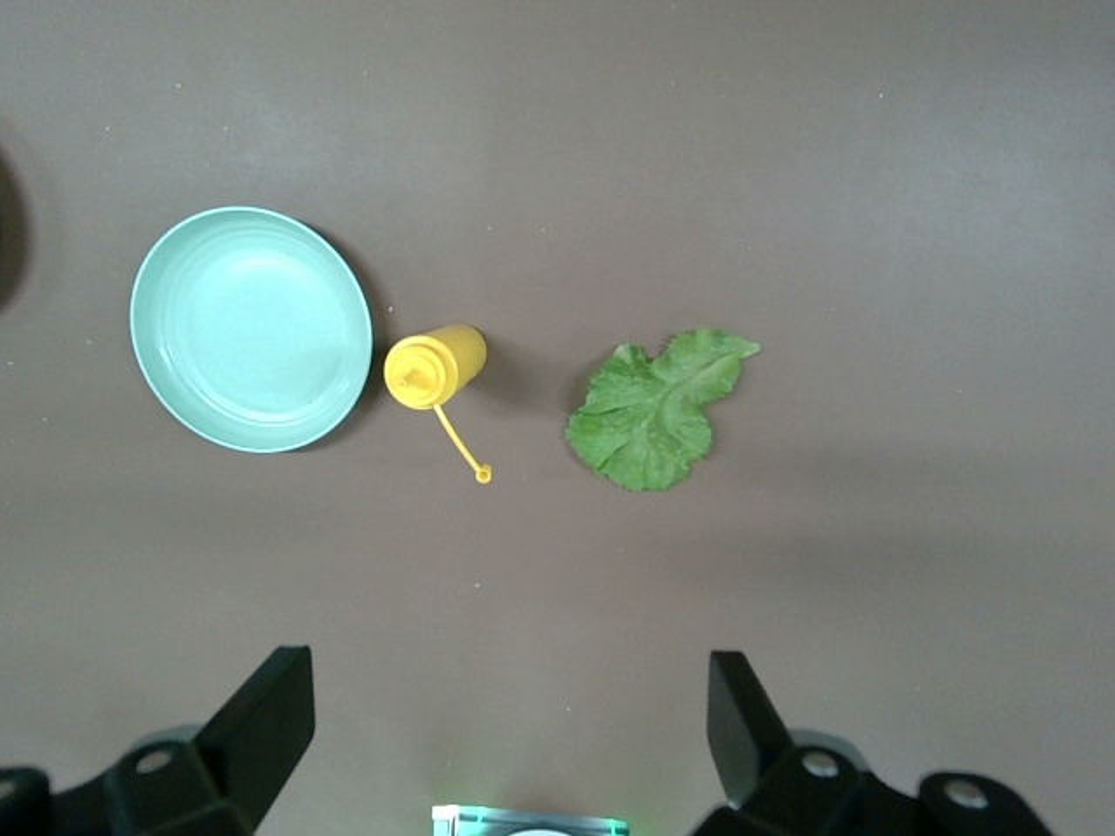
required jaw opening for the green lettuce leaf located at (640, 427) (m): 0.101
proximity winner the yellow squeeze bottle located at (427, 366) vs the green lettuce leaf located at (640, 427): yellow squeeze bottle
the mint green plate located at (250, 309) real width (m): 0.198
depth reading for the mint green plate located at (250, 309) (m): 0.557
